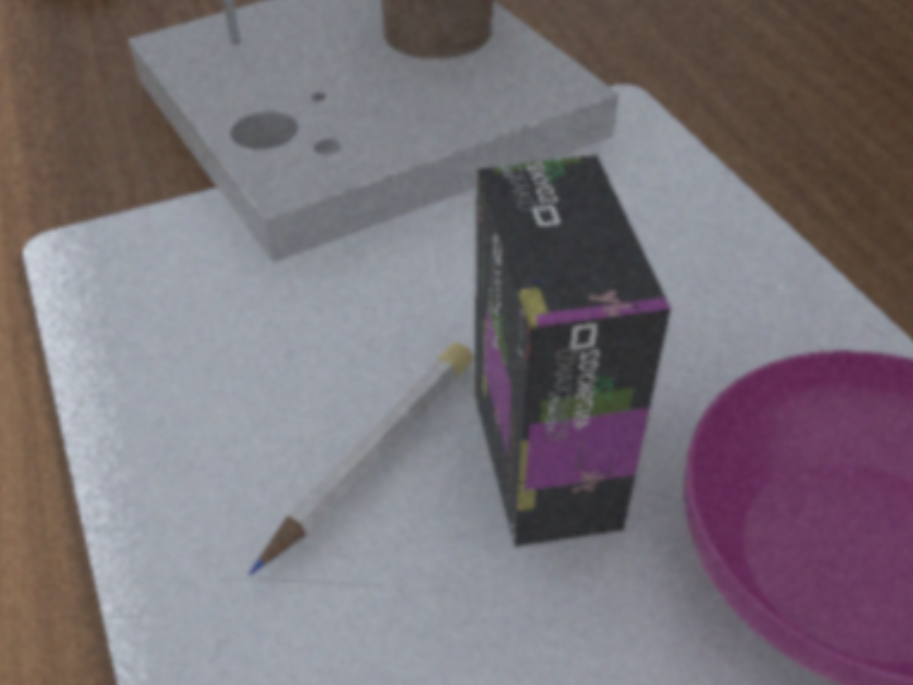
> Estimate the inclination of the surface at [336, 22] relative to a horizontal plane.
0°
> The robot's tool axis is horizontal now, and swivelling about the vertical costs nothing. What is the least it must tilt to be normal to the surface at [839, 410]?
43°
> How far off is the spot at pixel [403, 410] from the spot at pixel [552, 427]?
7 centimeters
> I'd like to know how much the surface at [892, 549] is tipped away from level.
0°
